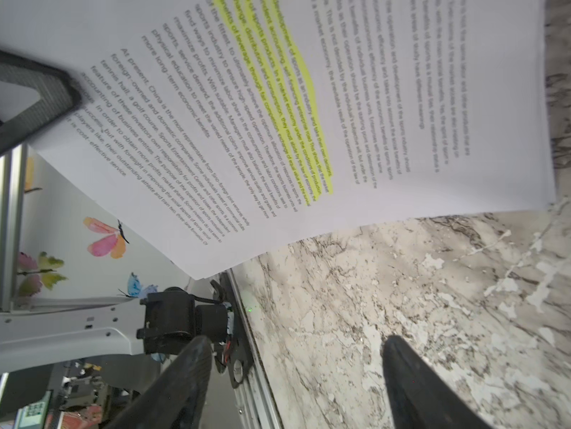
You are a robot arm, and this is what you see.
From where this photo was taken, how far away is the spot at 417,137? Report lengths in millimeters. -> Around 145 millimeters.
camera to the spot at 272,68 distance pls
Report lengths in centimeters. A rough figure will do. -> Around 13 centimeters.
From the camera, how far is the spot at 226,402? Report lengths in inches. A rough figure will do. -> Around 17 inches.
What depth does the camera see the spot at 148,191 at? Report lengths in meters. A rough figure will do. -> Around 0.16 meters.
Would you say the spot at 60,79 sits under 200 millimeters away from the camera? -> Yes.
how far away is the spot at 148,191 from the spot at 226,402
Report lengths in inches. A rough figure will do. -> Around 16 inches.
